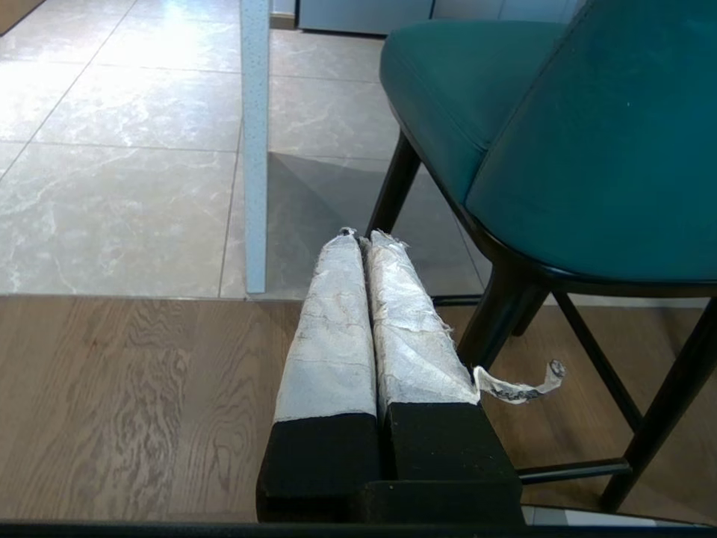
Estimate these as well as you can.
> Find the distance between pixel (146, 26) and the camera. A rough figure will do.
I'd estimate 205 centimeters.
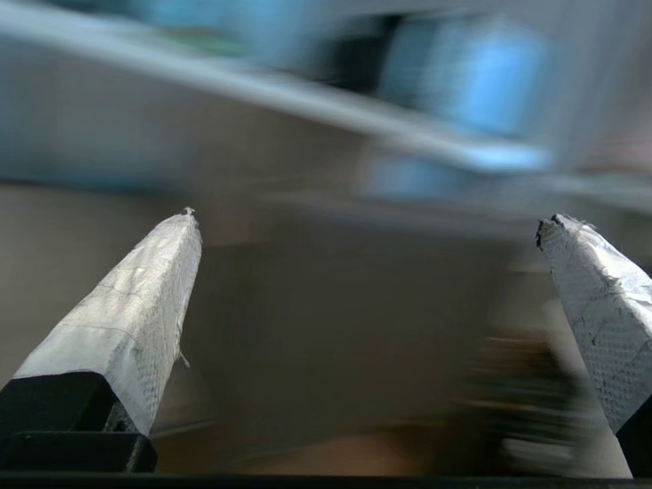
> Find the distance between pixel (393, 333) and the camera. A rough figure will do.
I'd estimate 45 centimeters.
